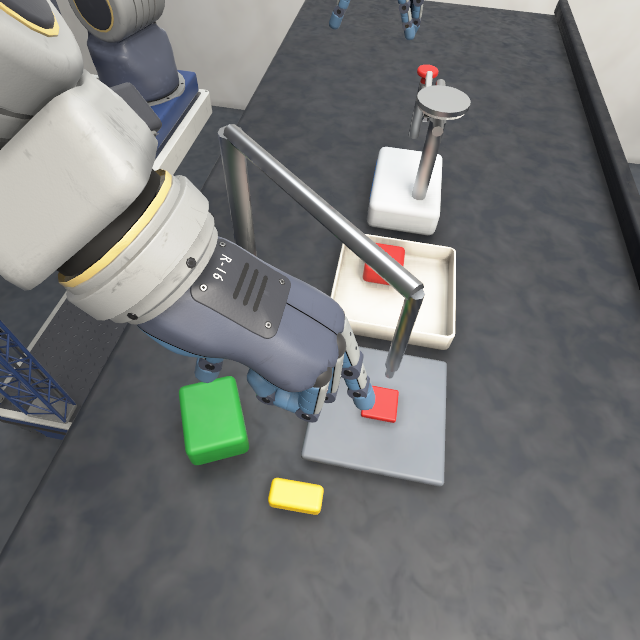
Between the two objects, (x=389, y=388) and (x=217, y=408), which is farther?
(x=389, y=388)

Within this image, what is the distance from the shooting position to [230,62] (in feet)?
7.851

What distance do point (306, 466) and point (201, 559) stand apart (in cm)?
14.8

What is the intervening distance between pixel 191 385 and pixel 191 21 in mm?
2387

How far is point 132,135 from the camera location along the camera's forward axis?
0.503 feet

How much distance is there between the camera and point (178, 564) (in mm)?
474

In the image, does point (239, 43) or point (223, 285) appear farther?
point (239, 43)

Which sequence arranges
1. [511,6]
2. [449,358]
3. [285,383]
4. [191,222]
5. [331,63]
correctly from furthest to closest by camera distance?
[511,6]
[331,63]
[449,358]
[285,383]
[191,222]

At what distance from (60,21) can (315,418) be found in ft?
0.631

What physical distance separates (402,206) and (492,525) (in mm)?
487

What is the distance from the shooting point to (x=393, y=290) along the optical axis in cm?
70.5

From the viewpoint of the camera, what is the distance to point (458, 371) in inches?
24.64

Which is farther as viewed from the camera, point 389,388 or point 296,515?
point 389,388

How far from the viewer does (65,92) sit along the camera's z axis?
0.439ft

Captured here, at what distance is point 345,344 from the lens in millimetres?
218

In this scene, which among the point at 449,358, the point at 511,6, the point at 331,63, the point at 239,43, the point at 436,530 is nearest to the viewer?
the point at 436,530

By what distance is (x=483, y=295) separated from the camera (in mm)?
710

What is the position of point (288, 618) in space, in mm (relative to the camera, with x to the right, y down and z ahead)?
(-31, 298, 450)

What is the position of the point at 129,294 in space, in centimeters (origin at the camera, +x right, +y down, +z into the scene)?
(-6.6, -0.9, 15.7)

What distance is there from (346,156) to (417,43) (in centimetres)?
58.0

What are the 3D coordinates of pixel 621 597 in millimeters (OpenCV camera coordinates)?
(315, 290, 471)

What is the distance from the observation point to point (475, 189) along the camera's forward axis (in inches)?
34.17

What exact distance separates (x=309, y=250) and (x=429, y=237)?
21.2cm
